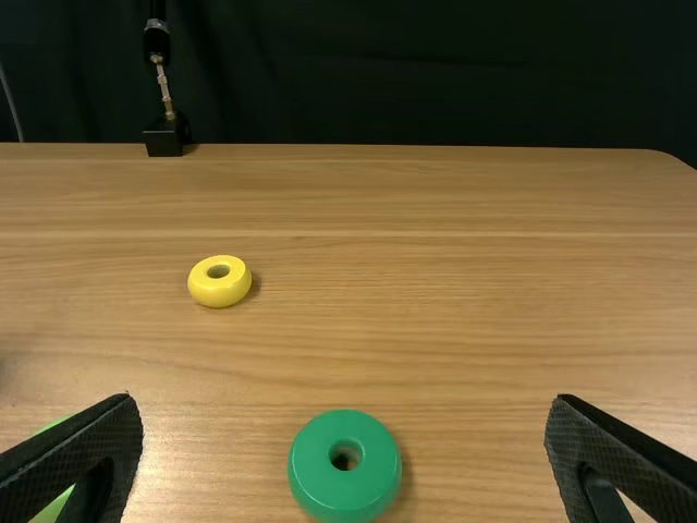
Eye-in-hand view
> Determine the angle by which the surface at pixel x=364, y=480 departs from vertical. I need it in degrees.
Roughly 89°.
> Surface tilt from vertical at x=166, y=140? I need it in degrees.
Roughly 6°.
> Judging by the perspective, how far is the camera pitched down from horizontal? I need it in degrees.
Roughly 37°.
